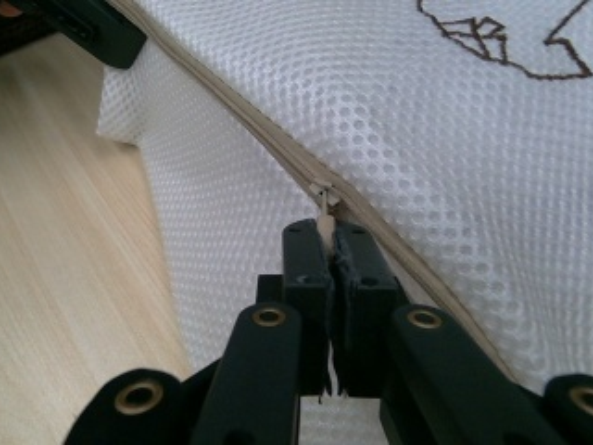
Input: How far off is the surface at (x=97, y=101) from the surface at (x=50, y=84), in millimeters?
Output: 41 millimeters
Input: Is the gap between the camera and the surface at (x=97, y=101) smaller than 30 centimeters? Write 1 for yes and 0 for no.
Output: 1
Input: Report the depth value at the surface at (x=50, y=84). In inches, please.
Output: 10 inches
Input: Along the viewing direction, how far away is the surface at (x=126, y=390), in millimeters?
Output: 55 millimeters
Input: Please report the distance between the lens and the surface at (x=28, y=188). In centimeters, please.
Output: 20 centimeters
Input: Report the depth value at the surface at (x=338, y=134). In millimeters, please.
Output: 98 millimeters
